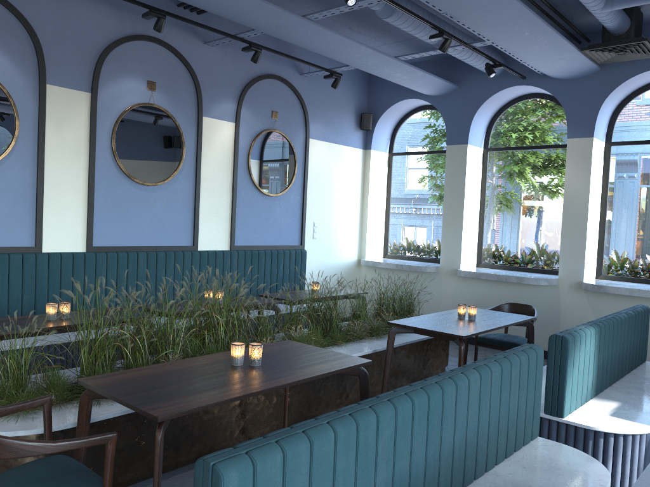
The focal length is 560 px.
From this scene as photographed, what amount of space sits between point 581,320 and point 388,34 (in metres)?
4.16

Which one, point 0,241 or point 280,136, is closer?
point 0,241

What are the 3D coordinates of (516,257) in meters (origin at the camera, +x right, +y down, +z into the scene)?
(2.60, 0.19, 7.65)

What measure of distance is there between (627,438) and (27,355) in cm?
348

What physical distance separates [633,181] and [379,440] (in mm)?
6110

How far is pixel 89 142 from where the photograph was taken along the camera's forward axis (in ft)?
17.8

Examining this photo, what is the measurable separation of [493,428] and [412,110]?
6.79 metres

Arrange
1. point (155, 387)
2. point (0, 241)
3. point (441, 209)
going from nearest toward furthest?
1. point (155, 387)
2. point (0, 241)
3. point (441, 209)

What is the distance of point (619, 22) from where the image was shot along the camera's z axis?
213 inches

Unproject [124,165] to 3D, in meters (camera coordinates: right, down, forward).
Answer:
(-2.03, -0.79, 5.69)

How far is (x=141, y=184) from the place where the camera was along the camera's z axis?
231 inches

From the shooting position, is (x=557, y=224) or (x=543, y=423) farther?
(x=557, y=224)

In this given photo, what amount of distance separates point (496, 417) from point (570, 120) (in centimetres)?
514

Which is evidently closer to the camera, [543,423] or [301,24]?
[543,423]

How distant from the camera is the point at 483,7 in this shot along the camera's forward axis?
4.64 m

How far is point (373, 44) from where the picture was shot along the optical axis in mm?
7393

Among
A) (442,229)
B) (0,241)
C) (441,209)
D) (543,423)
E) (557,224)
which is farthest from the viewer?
(441,209)

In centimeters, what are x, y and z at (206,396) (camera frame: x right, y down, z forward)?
(-53, 69, 253)

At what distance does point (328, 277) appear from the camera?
324 inches

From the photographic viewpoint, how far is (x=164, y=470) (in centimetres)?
340

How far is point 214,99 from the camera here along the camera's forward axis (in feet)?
21.3

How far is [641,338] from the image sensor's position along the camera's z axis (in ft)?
15.7

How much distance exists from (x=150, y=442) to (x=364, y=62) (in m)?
4.72
